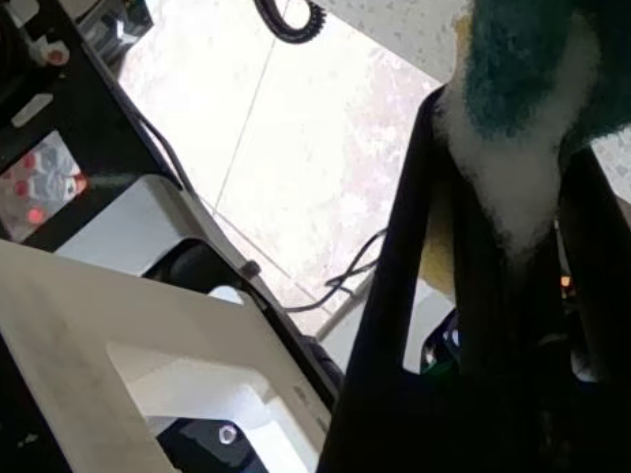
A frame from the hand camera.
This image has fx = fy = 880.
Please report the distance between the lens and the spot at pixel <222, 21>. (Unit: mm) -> 1708
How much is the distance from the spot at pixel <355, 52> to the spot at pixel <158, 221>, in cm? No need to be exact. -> 102
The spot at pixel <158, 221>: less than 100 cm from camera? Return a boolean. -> true
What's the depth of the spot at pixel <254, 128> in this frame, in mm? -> 1692
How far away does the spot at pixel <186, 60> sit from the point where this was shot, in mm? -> 1790
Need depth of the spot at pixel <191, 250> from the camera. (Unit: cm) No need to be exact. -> 53
